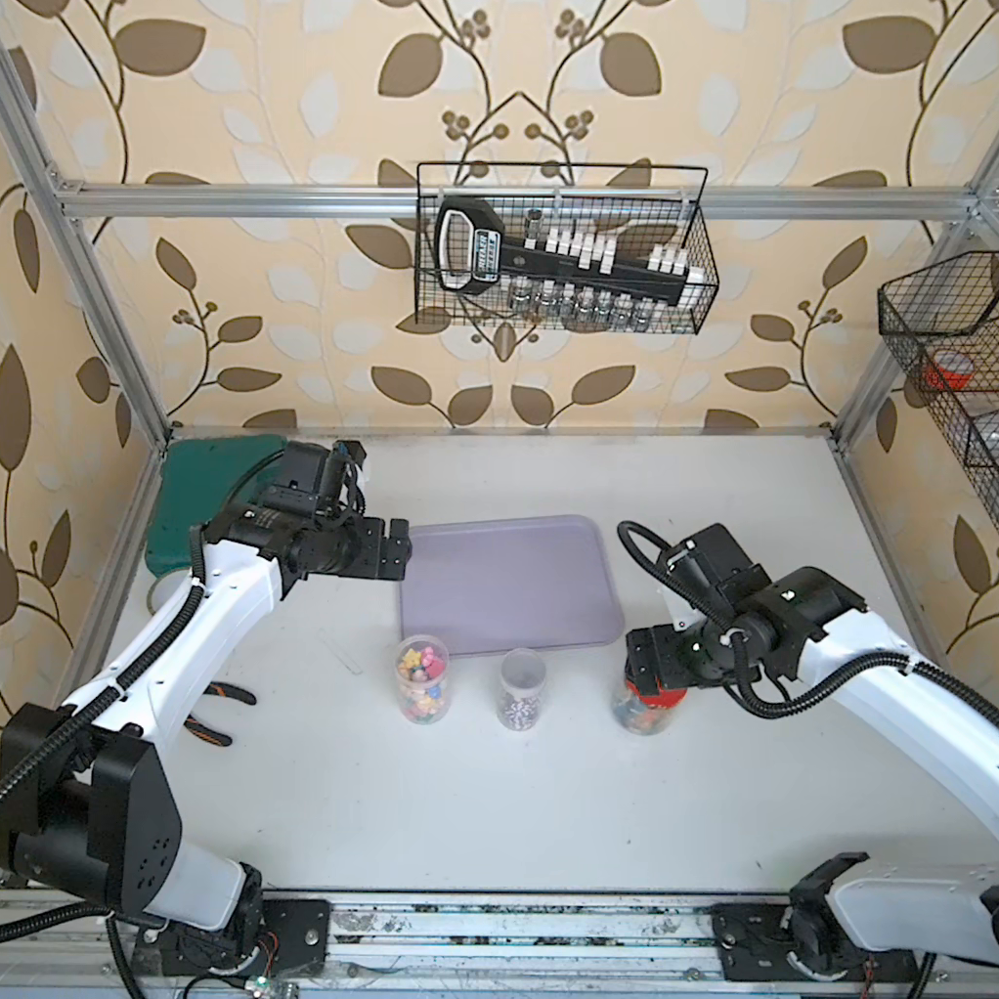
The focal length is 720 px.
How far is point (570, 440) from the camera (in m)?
1.223
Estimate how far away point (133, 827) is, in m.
0.424
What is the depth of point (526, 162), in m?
0.908
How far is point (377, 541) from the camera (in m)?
0.755
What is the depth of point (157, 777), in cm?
43.9
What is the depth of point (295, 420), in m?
1.249
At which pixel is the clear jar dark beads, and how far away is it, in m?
(521, 677), 0.865 m
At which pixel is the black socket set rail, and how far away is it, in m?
(555, 275), 0.868 m
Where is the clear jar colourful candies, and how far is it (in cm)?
(422, 661), 86.7 cm
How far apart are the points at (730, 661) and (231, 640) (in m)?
0.429
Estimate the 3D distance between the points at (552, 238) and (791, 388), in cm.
57.3
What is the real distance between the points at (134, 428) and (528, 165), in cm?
76.0
